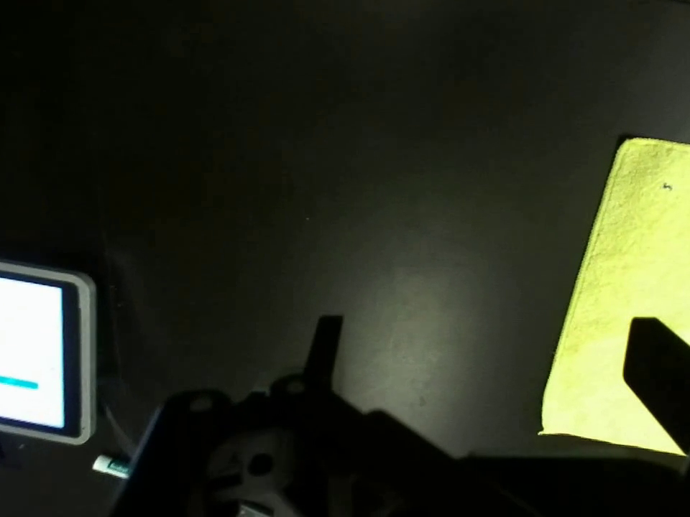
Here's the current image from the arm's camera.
Q: Report the depth value at the table at column 356, row 179. No need to be exact. Reply in plain English.
A: The camera is separated from the table at column 356, row 179 by 46 centimeters.
Q: Looking at this photo, what's the depth of the spot at pixel column 285, row 294? No need to be exact. Reply in plain English.
A: The estimated depth of the spot at pixel column 285, row 294 from the camera is 54 centimeters.
